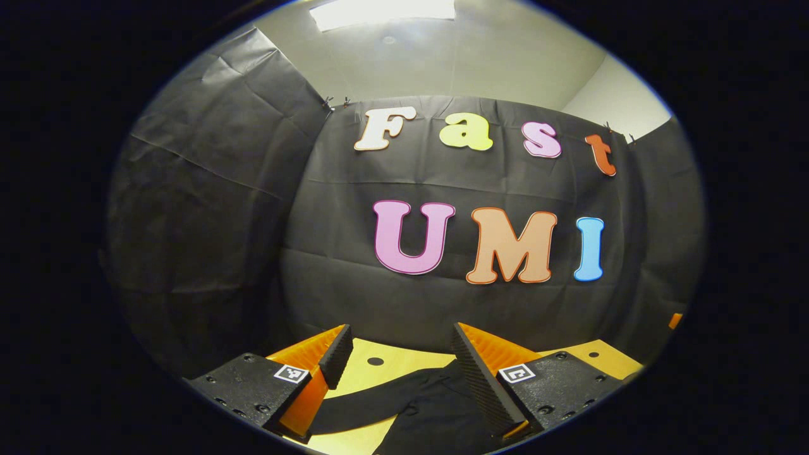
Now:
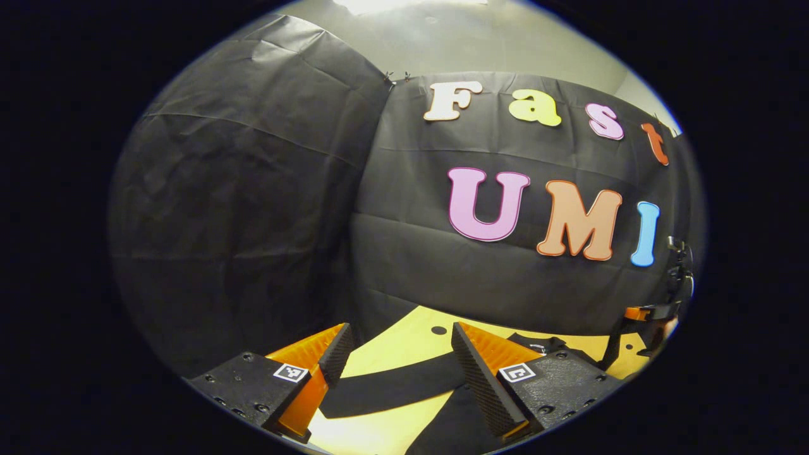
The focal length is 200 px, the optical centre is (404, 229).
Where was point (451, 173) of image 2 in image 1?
[376, 206]
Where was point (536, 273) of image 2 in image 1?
[469, 301]
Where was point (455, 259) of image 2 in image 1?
[382, 293]
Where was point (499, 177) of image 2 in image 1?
[424, 208]
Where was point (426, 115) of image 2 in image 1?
[356, 145]
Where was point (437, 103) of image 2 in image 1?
[369, 131]
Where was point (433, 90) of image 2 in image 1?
[368, 117]
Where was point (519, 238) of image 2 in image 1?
[446, 269]
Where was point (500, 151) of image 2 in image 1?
[425, 181]
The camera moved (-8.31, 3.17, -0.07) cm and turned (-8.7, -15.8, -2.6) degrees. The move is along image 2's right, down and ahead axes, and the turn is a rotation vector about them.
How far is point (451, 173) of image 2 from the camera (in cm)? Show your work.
Same point in image 1: (376, 206)
Lens distortion: too large to triangulate
Estimated depth: about 79.0 cm
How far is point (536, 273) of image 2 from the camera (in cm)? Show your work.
Same point in image 1: (469, 301)
Lens distortion: too large to triangulate
Estimated depth: about 57.4 cm
